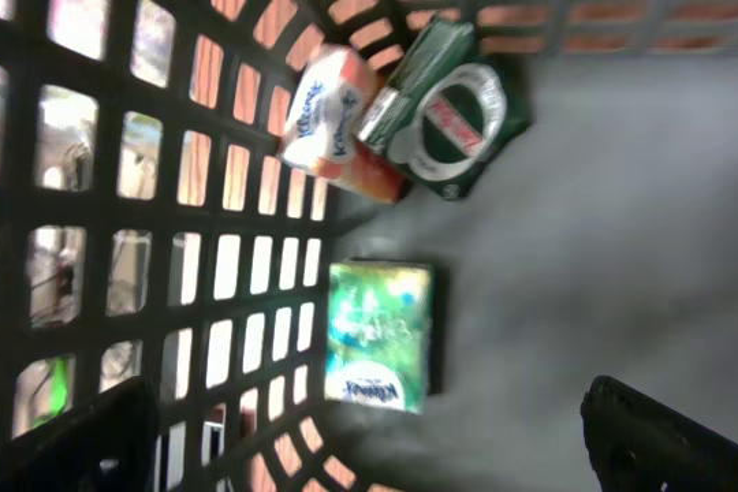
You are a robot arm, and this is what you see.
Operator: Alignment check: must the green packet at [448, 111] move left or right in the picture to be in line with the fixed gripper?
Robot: left
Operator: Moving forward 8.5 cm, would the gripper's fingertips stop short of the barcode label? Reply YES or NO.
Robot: YES
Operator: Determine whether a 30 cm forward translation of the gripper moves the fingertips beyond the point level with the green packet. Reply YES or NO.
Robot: YES
